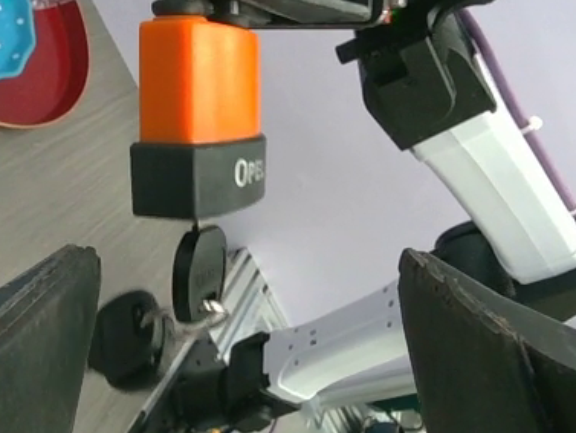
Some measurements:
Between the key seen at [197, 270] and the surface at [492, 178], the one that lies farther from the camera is the surface at [492, 178].
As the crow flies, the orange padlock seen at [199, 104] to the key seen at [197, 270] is 4.1 cm.
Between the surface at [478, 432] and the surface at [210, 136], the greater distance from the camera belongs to the surface at [210, 136].
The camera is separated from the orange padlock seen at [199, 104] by 12.8 cm.
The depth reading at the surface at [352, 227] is 90.9 cm.
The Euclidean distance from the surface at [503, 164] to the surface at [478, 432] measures 30.2 cm.
